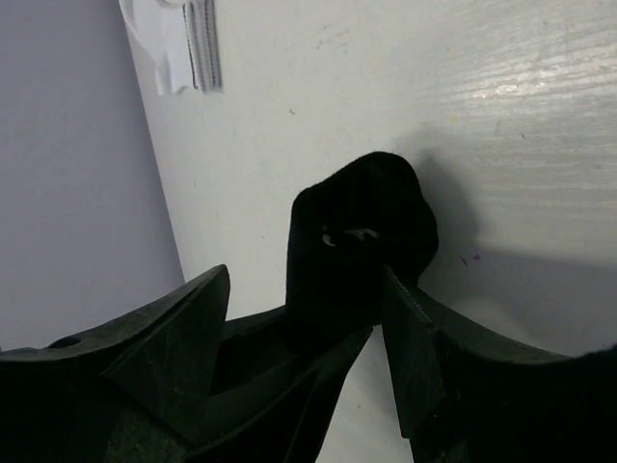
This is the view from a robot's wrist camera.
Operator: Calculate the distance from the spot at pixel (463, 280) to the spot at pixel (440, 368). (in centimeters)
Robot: Roughly 9.3 centimeters.
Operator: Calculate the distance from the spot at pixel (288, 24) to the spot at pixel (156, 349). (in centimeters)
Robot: Roughly 20.2 centimeters.
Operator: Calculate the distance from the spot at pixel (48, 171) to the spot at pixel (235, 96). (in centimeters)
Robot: Roughly 48.7 centimeters.
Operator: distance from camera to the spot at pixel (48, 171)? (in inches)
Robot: That's 24.3 inches.
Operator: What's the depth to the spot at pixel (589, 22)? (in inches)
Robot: It's 3.9 inches away.
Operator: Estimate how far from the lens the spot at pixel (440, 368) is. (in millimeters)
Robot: I'd say 71 millimeters.
